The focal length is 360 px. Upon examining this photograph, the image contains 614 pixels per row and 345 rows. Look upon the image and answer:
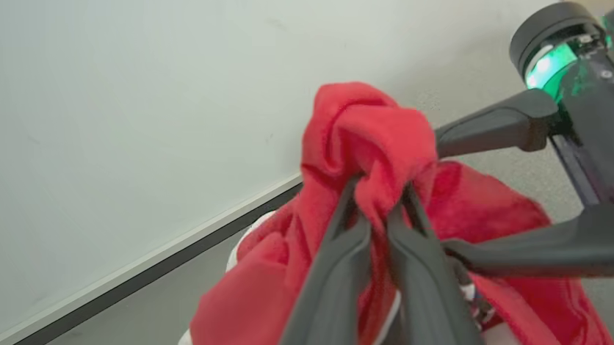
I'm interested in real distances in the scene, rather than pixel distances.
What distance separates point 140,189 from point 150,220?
0.073 metres

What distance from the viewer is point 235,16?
2.163ft

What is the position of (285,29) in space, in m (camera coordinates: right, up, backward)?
(-0.042, 0.288, -0.725)

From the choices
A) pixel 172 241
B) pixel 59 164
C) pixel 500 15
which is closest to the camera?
pixel 59 164

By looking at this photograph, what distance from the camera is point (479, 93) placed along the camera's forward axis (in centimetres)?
59.0

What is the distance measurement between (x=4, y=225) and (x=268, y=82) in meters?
0.484

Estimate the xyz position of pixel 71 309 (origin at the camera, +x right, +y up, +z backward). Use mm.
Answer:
(-423, -248, -726)

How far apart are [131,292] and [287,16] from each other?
63.6 centimetres

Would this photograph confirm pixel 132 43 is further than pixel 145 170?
No

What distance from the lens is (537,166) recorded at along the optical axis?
1.460 ft

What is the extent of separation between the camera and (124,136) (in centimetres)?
64.9

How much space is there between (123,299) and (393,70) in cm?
82.1

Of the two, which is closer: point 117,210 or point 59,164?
point 59,164

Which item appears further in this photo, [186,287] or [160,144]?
[186,287]

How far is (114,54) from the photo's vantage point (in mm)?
586

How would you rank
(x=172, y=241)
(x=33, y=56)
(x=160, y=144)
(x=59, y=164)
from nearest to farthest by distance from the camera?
(x=33, y=56)
(x=59, y=164)
(x=160, y=144)
(x=172, y=241)

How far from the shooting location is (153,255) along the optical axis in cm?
78.3

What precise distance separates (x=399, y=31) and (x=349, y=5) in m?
0.191

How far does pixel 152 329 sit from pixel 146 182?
0.286 m

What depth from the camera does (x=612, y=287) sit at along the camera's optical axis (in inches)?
13.94

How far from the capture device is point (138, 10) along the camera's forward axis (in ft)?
1.891

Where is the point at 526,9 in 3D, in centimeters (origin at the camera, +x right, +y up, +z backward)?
(85.7, 64.3, -125.0)

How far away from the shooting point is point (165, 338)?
0.730 meters
